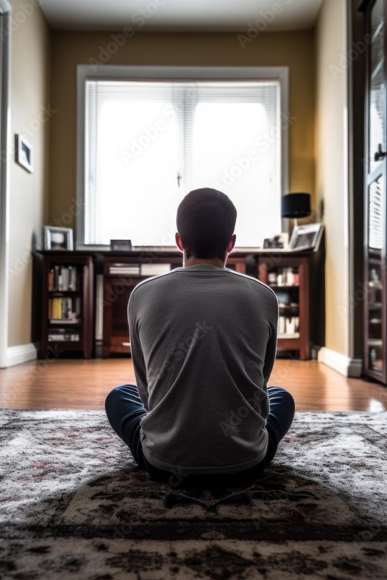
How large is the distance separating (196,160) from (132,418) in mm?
4268

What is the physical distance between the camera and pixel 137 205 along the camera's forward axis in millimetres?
5363

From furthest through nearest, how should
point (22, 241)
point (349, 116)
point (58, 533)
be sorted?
point (22, 241)
point (349, 116)
point (58, 533)

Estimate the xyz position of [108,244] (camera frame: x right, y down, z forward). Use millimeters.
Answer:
(-809, -430, 5312)

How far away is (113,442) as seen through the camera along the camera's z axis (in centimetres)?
172

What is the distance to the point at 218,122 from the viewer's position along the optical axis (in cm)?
540

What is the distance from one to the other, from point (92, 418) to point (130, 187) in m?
3.58

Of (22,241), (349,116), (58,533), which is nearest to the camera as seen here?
(58,533)

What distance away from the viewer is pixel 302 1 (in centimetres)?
475

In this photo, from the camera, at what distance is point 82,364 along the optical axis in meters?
4.29

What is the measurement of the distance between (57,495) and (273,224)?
4382 mm

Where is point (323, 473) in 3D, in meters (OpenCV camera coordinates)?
(0.32, 0.45, 1.40)

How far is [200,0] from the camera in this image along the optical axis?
476 cm

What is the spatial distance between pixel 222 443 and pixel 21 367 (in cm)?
310

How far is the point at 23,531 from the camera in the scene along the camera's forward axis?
1029 millimetres

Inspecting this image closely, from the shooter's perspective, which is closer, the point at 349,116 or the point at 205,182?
the point at 349,116

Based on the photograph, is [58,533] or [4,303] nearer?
[58,533]

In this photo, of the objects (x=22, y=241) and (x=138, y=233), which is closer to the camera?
(x=22, y=241)

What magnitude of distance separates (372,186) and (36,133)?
301 centimetres

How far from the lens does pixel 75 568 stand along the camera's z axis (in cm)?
87

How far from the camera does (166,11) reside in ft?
16.2

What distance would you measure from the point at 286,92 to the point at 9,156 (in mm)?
2713

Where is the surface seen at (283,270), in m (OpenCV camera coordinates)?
(0.78, -0.17, 4.82)
